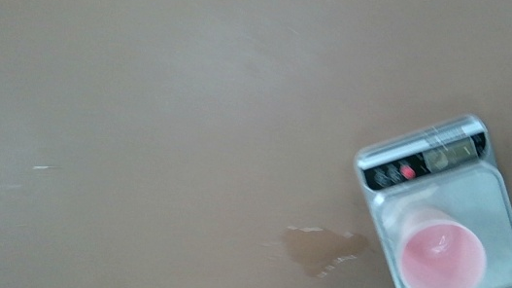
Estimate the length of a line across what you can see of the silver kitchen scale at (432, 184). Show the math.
Real size ~ 14.4 cm
Edge pixels: (379, 237), (508, 196)
Size in pixels = sqrt((508 - 379)**2 + (237 - 196)**2) = 135 px
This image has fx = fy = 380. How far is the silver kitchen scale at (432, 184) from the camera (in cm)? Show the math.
Distance from the camera = focal length * real size / size in pixels = 380 * 14.4 / 135 = 40.5 cm
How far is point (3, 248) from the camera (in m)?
0.497
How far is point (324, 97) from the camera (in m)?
0.431
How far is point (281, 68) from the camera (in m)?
0.429
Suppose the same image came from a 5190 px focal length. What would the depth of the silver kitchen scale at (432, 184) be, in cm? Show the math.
Distance from the camera = focal length * real size / size in pixels = 5190 * 14.4 / 135 = 553.6 cm
